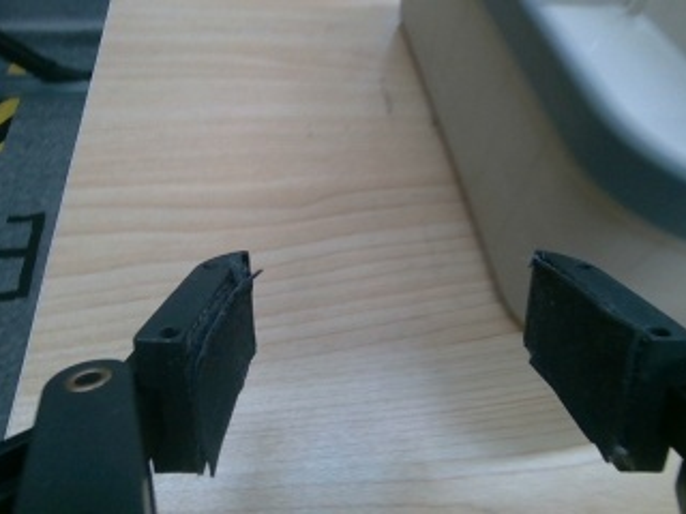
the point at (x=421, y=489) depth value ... 13.6 cm
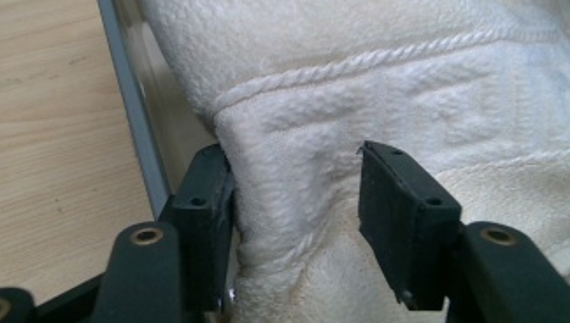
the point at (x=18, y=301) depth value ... 5.2 cm
